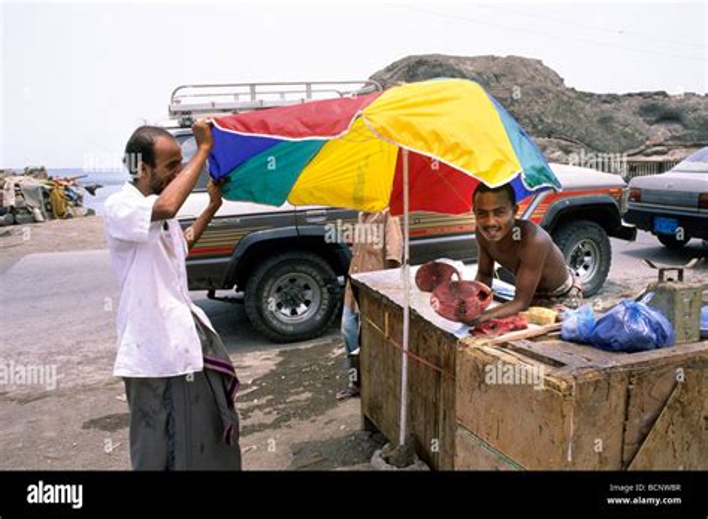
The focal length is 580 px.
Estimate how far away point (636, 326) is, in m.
2.426
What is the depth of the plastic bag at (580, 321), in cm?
255.3
